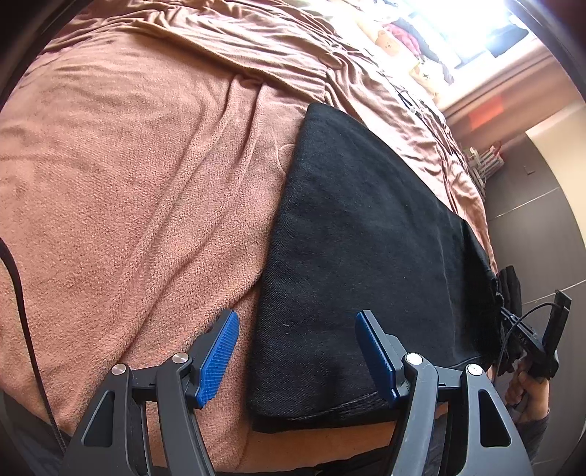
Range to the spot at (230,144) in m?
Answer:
Approx. 0.156 m.
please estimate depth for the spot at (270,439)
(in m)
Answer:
Approx. 0.099 m.
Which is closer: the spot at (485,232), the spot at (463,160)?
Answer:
The spot at (485,232).
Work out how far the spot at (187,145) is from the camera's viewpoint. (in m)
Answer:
Approx. 0.138 m.
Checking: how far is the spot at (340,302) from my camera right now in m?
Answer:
Approx. 0.144 m.
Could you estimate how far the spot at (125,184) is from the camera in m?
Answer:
Approx. 0.105 m.
